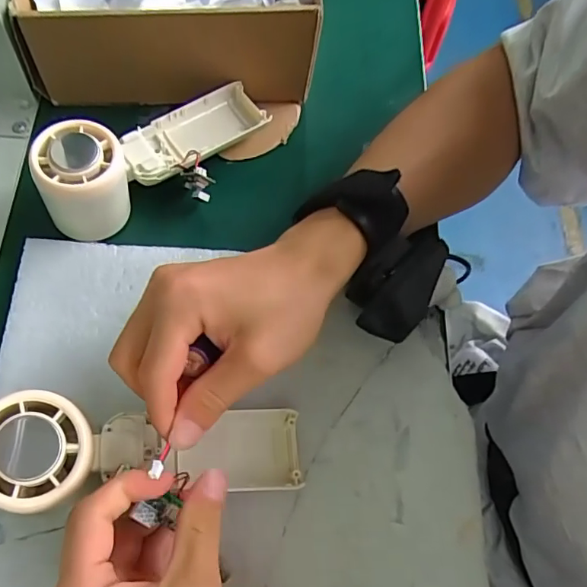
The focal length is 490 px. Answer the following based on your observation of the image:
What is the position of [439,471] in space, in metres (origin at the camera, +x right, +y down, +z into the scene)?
(0.079, 0.100, 0.282)

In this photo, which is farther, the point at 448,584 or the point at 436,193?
the point at 436,193

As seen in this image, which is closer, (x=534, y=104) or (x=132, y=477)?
(x=132, y=477)

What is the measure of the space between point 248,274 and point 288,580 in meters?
0.161

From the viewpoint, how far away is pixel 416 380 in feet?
1.002

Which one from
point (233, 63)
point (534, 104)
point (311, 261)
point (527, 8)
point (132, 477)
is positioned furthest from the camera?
point (527, 8)

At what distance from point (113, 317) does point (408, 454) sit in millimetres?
192

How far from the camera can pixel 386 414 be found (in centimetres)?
29.1

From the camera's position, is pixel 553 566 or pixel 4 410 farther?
pixel 553 566

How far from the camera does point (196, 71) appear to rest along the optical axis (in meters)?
0.364

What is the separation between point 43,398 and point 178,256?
0.441ft

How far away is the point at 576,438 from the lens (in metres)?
0.262

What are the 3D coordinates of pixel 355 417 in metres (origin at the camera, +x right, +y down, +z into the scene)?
(0.034, 0.072, 0.287)

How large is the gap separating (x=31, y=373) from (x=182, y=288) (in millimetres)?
136

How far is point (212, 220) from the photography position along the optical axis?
1.171ft

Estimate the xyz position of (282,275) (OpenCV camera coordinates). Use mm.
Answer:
(-7, -8, 238)

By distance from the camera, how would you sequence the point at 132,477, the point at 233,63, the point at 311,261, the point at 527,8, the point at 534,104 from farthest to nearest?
1. the point at 527,8
2. the point at 233,63
3. the point at 534,104
4. the point at 311,261
5. the point at 132,477

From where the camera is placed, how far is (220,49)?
351mm

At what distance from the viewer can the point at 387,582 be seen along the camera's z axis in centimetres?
25.4

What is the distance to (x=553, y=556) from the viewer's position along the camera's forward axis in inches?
10.76

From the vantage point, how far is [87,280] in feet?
0.990

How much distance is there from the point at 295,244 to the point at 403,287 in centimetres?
7.0

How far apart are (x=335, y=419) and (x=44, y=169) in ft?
0.760
